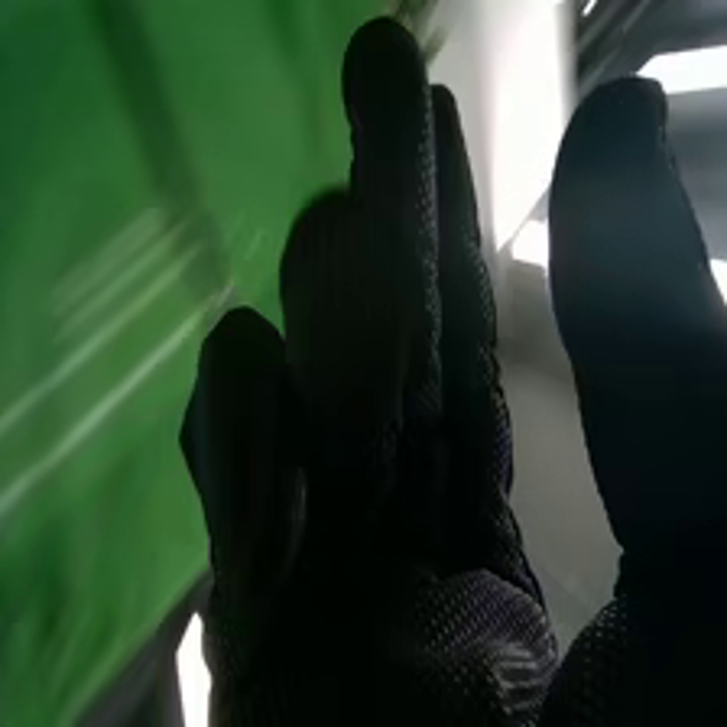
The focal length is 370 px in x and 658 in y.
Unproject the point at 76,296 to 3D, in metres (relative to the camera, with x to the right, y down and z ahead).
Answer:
(-0.806, -0.100, 1.006)

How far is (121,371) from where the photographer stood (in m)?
1.092

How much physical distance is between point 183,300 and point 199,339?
0.088m

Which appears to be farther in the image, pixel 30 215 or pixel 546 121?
pixel 546 121

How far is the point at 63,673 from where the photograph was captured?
1.130m

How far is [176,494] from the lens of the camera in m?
1.239

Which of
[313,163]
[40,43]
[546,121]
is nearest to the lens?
[40,43]

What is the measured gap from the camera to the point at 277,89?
1.225 meters

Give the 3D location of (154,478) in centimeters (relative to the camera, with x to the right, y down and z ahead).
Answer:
(-68.9, 21.4, 117.9)

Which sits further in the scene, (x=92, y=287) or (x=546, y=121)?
(x=546, y=121)

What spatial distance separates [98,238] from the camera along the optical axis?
3.346 ft

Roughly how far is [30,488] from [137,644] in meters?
0.433

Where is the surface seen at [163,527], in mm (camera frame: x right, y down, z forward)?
(-680, 314, 1220)

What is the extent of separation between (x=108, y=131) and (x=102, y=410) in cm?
45.0

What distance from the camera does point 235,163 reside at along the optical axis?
1.189m

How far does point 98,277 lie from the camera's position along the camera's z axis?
103.0cm

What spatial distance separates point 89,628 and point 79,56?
953 millimetres

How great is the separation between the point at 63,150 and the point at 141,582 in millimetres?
768

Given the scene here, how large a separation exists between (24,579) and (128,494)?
282mm

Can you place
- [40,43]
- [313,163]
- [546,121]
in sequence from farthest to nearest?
[546,121]
[313,163]
[40,43]

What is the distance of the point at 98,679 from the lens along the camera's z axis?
3.920 feet

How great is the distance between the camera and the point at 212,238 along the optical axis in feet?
3.897

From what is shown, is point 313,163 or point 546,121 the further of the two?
point 546,121
